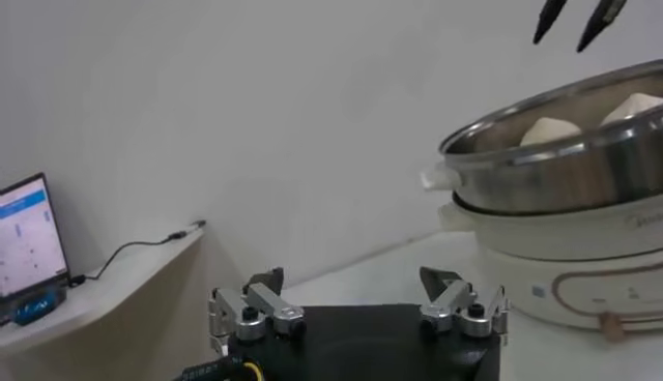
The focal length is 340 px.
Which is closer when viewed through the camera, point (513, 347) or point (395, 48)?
point (513, 347)

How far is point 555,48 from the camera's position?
645 millimetres

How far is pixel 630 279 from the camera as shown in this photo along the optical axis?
1.020 ft

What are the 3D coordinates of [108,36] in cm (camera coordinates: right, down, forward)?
(-45.9, -31.8, 68.2)

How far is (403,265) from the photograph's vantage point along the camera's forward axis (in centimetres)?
65.9

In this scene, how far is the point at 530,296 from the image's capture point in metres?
0.381

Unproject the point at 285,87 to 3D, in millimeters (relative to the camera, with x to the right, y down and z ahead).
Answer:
(-100, -214, 687)

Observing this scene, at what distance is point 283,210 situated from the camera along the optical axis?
0.749 meters

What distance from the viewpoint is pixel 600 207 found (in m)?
0.299

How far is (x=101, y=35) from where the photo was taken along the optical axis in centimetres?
68.2

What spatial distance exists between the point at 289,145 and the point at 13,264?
661 millimetres

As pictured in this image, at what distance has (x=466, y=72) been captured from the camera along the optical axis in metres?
0.663

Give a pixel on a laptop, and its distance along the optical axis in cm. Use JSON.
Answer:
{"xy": [26, 238], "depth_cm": 74.0}

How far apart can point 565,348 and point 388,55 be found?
1.799ft

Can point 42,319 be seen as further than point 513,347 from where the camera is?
Yes

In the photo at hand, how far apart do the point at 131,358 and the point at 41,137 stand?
566mm

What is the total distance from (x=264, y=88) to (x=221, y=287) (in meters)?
0.463

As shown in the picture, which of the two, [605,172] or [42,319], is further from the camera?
[42,319]
